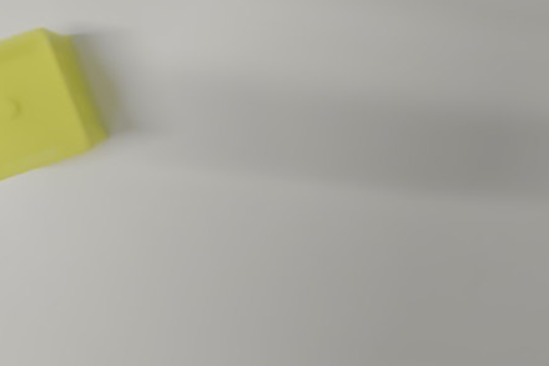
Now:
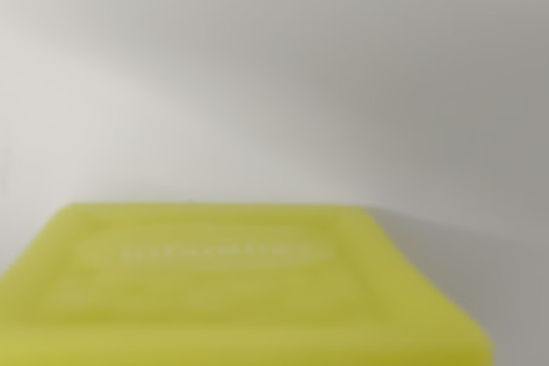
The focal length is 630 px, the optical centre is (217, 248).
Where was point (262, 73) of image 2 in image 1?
[16, 0]
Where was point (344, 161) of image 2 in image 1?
[54, 20]
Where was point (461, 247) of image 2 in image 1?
[106, 37]
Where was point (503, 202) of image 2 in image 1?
[112, 16]
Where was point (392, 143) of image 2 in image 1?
[67, 8]
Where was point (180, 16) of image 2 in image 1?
out of view
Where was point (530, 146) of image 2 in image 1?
out of view
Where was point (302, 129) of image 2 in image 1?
[36, 14]
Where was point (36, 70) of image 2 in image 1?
out of view
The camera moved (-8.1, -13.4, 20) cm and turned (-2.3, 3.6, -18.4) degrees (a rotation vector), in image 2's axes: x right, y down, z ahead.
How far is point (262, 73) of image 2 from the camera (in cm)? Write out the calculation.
Match in image 1: (16, 0)
Lens distortion: small
Corrected for the turn = (16, 0) rotated by (2.3, -3.6, 18.4) degrees = (65, -94)
Disparity in x = 65 - 262 = -197 px
Pixels from centre = 65 - 217 = -152 px
Depth = (focal length * move right - pixels from centre * move ahead) / disparity = (630 * (-8.1) - (-152) * 20) / (-197) = (-5103 - (-3040)) / (-197) = -2063 / (-197) = 10.5 cm
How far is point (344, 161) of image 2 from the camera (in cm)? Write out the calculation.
Match in image 1: (54, 20)
Lens distortion: small
Corrected for the turn = (54, 20) rotated by (2.3, -3.6, 18.4) degrees = (96, -60)
Disparity in x = 96 - 344 = -248 px
Pixels from centre = 96 - 217 = -121 px
Depth = (focal length * move right - pixels from centre * move ahead) / disparity = (630 * (-8.1) - (-121) * 20) / (-248) = (-5103 - (-2420)) / (-248) = -2683 / (-248) = 10.8 cm
